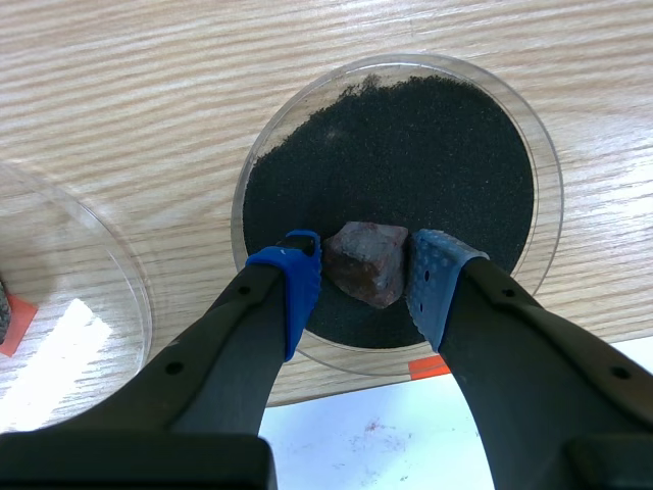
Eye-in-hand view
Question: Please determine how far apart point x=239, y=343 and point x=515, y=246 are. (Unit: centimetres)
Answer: 8.7cm

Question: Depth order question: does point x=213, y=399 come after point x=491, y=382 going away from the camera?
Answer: No

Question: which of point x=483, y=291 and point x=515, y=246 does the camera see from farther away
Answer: Point x=515, y=246

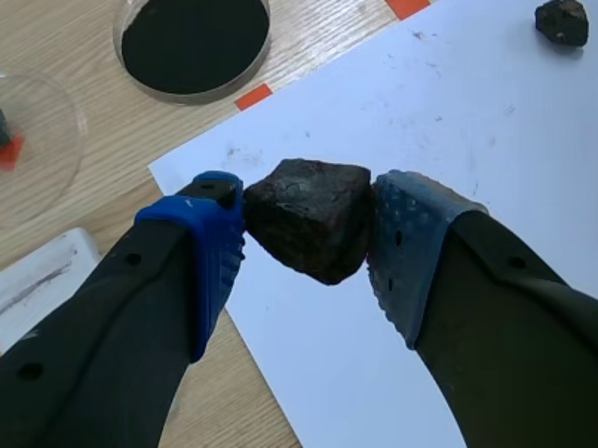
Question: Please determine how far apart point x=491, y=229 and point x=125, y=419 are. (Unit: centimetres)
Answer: 7.4cm

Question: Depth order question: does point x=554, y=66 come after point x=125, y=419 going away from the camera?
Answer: Yes

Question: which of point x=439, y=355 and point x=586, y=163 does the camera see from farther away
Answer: Point x=586, y=163

